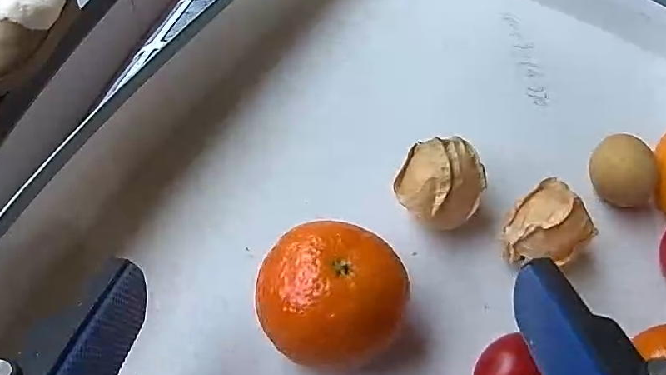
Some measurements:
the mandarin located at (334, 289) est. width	1.4 in
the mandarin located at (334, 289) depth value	4.4 in
